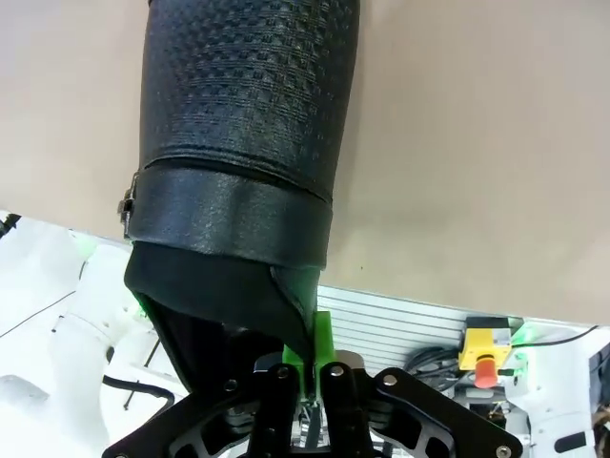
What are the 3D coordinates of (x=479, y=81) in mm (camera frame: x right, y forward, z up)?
(79, 132, 70)

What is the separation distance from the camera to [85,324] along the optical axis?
18.27 inches

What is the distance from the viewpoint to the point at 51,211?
0.948ft

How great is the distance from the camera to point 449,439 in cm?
8.2

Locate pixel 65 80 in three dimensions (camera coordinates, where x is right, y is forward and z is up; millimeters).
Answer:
(-158, 172, 102)

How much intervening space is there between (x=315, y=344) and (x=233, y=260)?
0.170 ft

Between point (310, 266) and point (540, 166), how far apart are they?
0.462ft

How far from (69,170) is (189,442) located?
24.8 cm

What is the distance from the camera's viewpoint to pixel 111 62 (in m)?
0.160

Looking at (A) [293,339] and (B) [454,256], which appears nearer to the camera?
(A) [293,339]

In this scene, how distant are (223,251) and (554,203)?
0.609 ft

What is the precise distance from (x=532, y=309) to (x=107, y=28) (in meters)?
0.359

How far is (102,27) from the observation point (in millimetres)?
143

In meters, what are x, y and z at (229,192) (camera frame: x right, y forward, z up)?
(-0.021, 0.092, 0.012)

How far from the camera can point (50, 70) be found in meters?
0.167

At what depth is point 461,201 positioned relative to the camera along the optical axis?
7.23 inches

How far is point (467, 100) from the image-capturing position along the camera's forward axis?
0.141 m

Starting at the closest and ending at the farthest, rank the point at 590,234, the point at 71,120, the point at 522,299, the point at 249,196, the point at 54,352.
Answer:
the point at 249,196 → the point at 590,234 → the point at 71,120 → the point at 522,299 → the point at 54,352

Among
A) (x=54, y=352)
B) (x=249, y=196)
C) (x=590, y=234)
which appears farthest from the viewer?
(x=54, y=352)

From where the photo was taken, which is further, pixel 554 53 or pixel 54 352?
pixel 54 352

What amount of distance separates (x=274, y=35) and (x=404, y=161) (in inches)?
4.07

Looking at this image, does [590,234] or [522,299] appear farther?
[522,299]

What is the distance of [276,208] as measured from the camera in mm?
96
